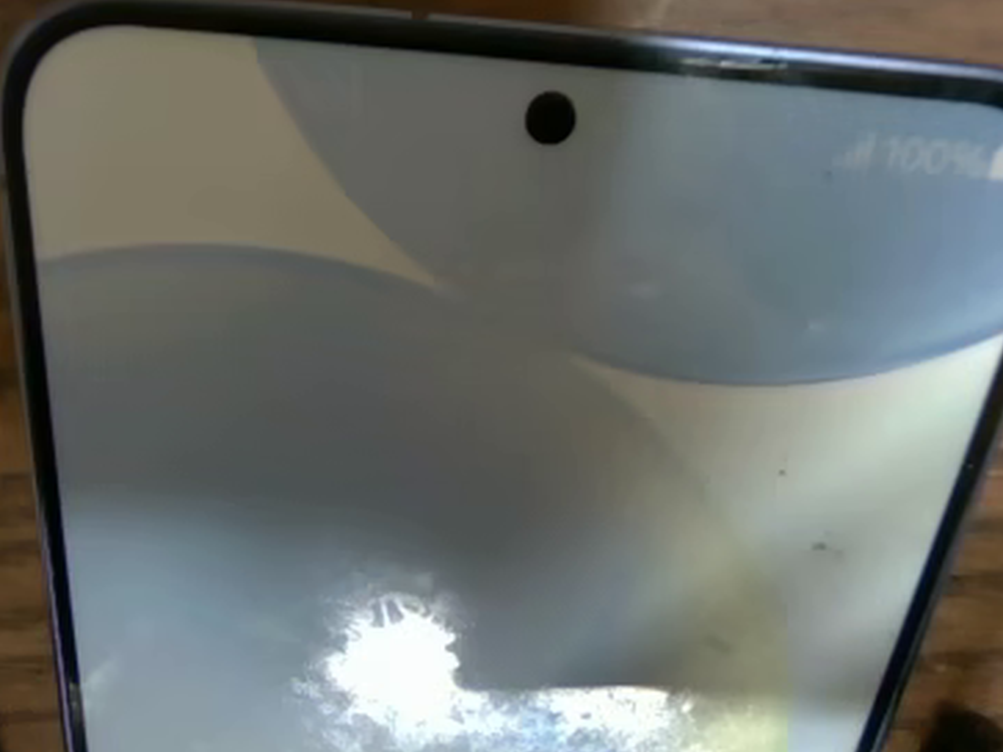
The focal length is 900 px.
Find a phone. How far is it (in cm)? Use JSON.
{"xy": [529, 316], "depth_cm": 6.7}
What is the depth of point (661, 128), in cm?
6.1
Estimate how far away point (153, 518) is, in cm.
7.5
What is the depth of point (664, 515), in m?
0.074
